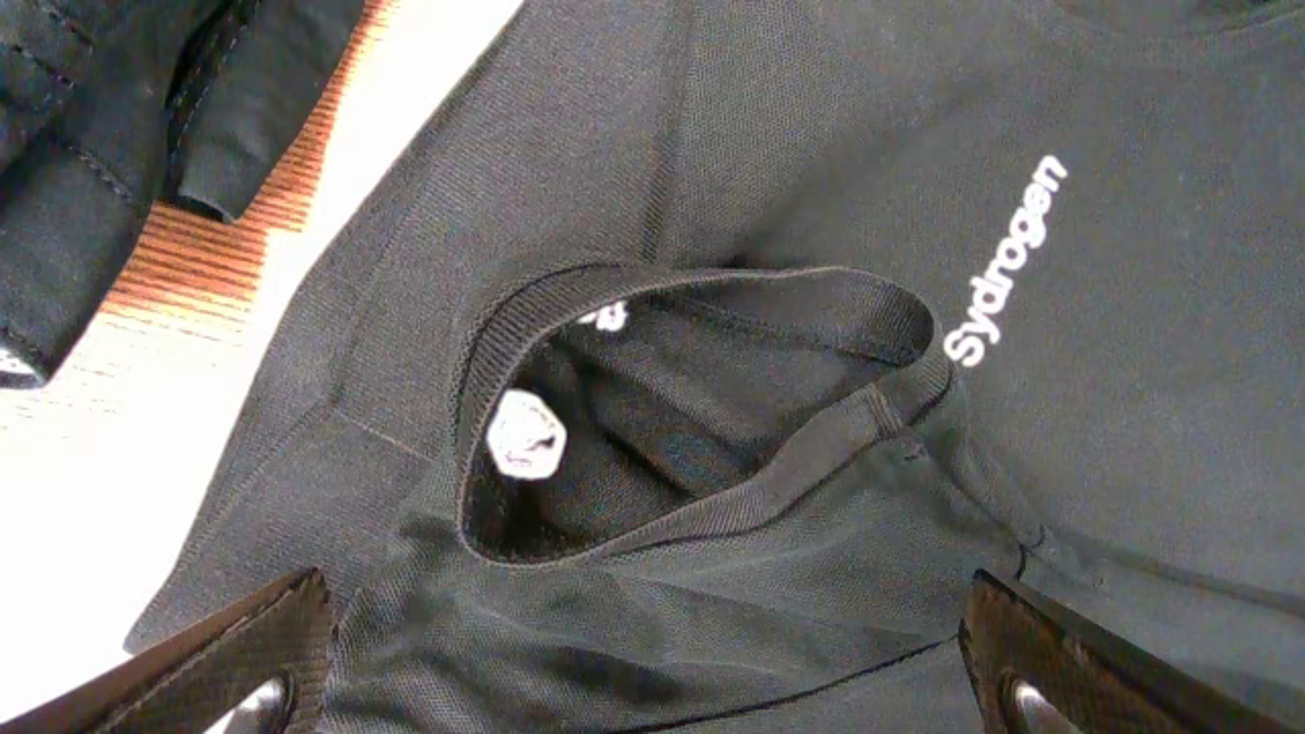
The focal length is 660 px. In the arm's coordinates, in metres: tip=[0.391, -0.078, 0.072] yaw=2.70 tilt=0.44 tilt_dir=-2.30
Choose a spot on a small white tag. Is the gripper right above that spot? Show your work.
Small white tag: pixel (527, 431)
Where the gripper would land: (615, 504)
Offset right in the image ≈ -0.019 m
Offset up in the image ≈ 0.020 m
Image right, in the arm's axes = (cos(yaw), sin(yaw)) = (cos(2.70), sin(2.70)) = (-0.904, 0.427)
Image up, in the arm's axes = (-sin(yaw), cos(yaw)) = (-0.427, -0.904)
Move = offset right * image right + offset up * image up = -0.019 * (-0.904, 0.427) + 0.020 * (-0.427, -0.904) = (0.009, -0.026) m
Goal = tip + move = (0.391, -0.078) + (0.009, -0.026) = (0.400, -0.104) m
Length of the move = sqrt(0.009^2 + (-0.026)^2) = 0.028 m
Lined up (within 0.02 m)? 0.028 >= 0.02, so no
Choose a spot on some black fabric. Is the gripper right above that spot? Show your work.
Black fabric: pixel (160, 92)
Where the gripper would land: (615, 504)
Offset right in the image ≈ -0.092 m
Offset up in the image ≈ 0.086 m
Image right, in the arm's axes = (cos(yaw), sin(yaw)) = (cos(2.70), sin(2.70)) = (-0.904, 0.427)
Image up, in the arm's axes = (-sin(yaw), cos(yaw)) = (-0.427, -0.904)
Move = offset right * image right + offset up * image up = -0.092 * (-0.904, 0.427) + 0.086 * (-0.427, -0.904) = (0.046, -0.117) m
Goal = tip + move = (0.391, -0.078) + (0.046, -0.117) = (0.437, -0.195) m
Length of the move = sqrt(0.046^2 + (-0.117)^2) = 0.126 m
Lined up (within 0.02 m)? 0.126 >= 0.02, so no
